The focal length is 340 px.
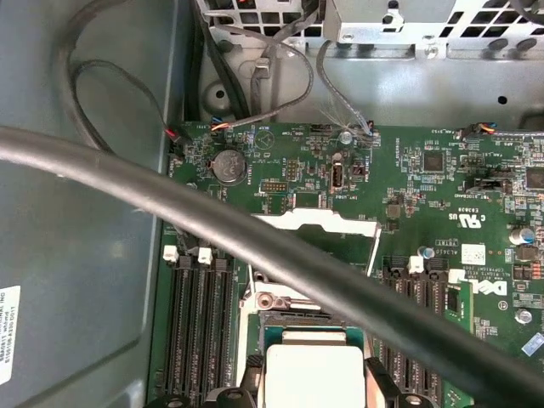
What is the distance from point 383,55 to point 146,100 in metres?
0.157

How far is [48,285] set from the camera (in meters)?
0.120

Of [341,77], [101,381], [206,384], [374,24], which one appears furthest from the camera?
[341,77]

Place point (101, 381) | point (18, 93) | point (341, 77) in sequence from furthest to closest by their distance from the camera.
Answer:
1. point (341, 77)
2. point (101, 381)
3. point (18, 93)

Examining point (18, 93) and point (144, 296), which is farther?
point (144, 296)

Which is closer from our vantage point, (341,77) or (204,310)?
(204,310)

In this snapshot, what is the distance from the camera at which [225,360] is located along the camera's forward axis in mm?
195

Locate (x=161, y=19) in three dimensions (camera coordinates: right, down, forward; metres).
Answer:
(-0.067, -0.114, 0.201)

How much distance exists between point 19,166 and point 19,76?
2.8 centimetres

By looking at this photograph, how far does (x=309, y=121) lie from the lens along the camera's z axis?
0.718 ft

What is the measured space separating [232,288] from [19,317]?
109mm

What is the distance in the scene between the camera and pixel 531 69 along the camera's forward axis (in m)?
0.215

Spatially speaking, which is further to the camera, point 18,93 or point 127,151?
point 127,151

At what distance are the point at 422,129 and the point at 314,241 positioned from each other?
94 mm

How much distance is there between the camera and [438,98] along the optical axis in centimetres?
21.8

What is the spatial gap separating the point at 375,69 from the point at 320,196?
98mm

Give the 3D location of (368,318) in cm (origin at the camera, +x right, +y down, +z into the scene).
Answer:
(1.2, 1.3, 4.1)

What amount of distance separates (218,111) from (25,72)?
0.441ft

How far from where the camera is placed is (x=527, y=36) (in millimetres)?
209

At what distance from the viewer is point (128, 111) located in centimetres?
16.8

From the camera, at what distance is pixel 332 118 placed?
0.215 metres

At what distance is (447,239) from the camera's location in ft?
0.635

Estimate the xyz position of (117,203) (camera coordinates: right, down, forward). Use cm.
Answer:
(-7.5, -0.2, 16.3)
